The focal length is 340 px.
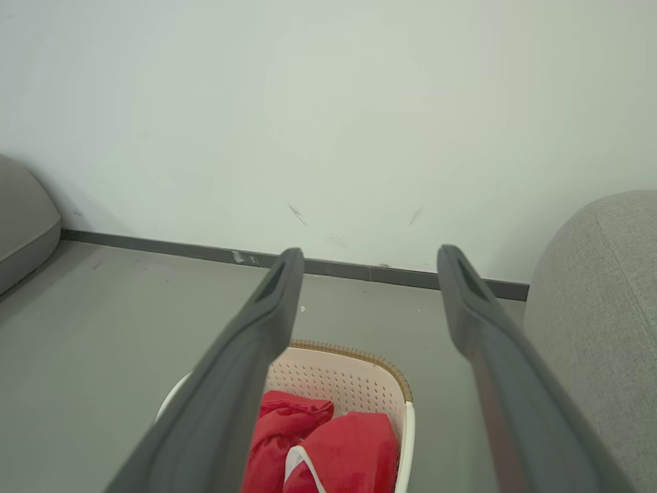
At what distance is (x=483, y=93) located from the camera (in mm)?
446

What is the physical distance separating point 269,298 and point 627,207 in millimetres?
397

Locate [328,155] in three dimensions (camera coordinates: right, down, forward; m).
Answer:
(0.001, -0.160, 0.598)

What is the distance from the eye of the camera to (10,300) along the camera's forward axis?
2.912 feet

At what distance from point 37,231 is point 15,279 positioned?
0.129 m

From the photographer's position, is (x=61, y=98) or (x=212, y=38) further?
(x=61, y=98)

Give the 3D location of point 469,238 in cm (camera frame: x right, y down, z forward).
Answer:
(25.5, -1.4, 60.0)

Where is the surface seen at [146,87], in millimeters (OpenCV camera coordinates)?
(-336, -295, 647)

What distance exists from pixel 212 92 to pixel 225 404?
640 millimetres

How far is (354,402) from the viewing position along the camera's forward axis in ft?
1.663

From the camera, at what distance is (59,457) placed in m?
0.559

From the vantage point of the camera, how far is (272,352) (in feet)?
0.286

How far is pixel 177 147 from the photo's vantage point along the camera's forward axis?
71.4cm

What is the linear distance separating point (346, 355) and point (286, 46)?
17.81 inches

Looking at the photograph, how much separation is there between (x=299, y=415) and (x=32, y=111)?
35.65 inches

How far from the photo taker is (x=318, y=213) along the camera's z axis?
692 millimetres

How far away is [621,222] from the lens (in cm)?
30.9

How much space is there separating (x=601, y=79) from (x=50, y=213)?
1.226m

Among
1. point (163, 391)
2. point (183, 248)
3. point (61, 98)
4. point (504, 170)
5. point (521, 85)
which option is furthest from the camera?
point (183, 248)

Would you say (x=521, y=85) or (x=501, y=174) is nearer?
(x=521, y=85)

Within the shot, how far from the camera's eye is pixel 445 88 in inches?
18.14

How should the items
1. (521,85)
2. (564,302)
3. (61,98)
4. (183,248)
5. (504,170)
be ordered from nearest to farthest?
(564,302) → (521,85) → (504,170) → (61,98) → (183,248)
